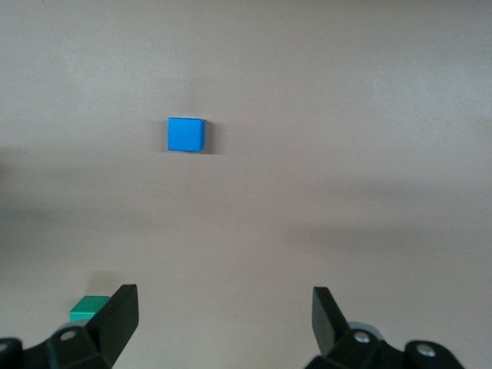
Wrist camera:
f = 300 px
> Determine the physical width of the blue block.
~2.1 in.
